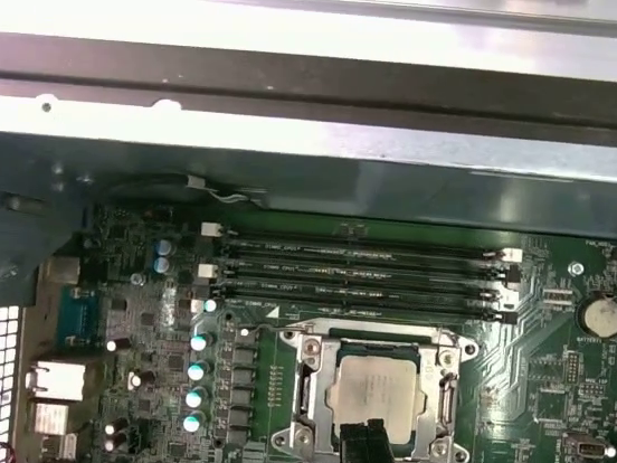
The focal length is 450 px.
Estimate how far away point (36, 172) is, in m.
0.155
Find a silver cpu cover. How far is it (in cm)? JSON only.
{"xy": [408, 390], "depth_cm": 22.2}
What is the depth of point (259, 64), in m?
0.081
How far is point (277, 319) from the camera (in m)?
0.231
